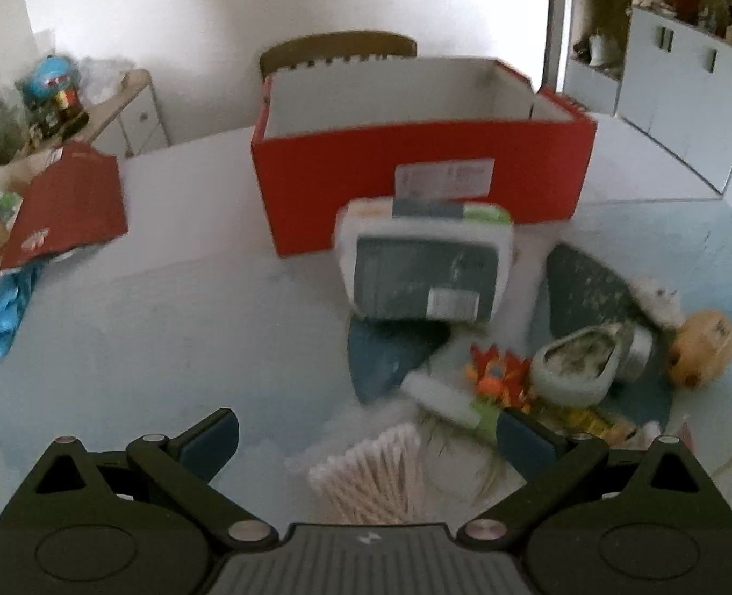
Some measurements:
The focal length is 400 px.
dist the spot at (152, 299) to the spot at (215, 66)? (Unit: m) 1.006m.
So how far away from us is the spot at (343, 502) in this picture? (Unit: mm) 179mm.
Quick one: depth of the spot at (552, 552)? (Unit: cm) 4.8cm.
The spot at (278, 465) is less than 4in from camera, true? No.
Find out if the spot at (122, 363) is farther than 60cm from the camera No.
